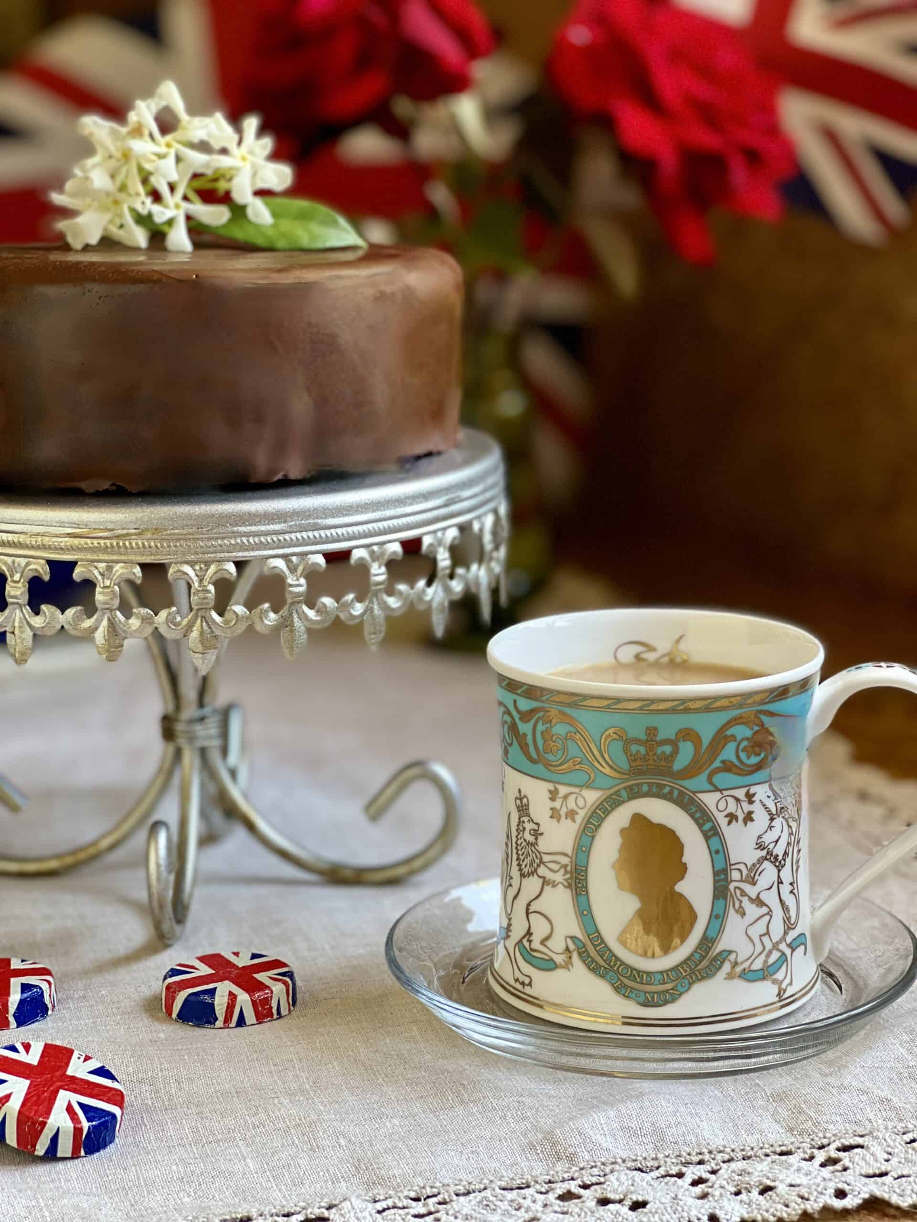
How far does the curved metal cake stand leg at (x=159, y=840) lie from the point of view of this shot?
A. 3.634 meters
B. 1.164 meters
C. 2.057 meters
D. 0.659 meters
D. 0.659 meters

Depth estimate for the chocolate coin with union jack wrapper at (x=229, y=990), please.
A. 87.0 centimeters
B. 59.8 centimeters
B. 59.8 centimeters

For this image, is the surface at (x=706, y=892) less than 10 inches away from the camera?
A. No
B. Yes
A. No

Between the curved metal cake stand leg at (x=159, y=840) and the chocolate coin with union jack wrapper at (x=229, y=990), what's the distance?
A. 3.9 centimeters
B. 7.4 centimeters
B. 7.4 centimeters

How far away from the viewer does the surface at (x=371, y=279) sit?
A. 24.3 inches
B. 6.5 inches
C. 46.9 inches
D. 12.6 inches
A. 24.3 inches

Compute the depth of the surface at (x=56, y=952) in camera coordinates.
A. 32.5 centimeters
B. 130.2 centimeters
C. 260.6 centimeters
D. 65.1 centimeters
D. 65.1 centimeters

